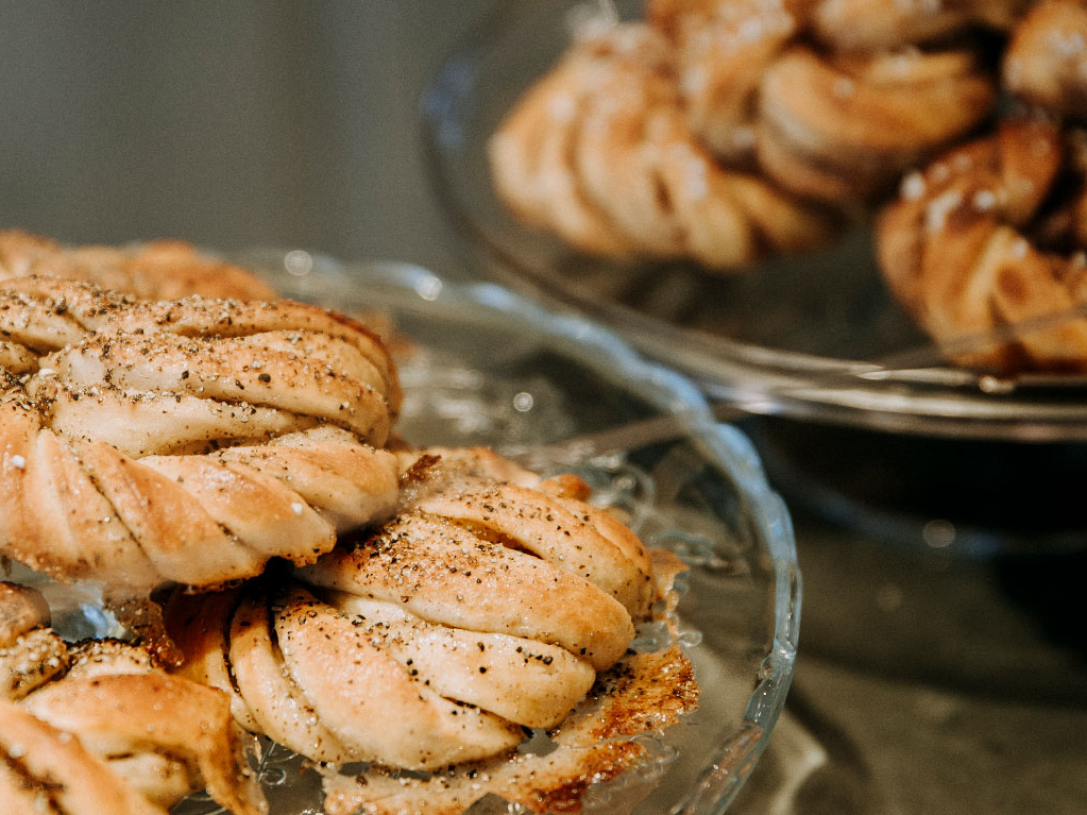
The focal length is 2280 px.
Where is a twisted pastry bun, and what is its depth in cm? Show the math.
Position in the image: (432, 625)
Edge pixels: (191, 674), (668, 561)
Size in pixels = sqrt((668 - 191)**2 + (674 - 561)**2) = 490 px
Real size ~ 10.0 cm
Distance = focal length * real size / size in pixels = 2280 * 10.0 / 490 = 46.5 cm
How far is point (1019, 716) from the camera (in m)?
0.58
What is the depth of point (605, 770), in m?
0.46
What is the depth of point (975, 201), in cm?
56.9
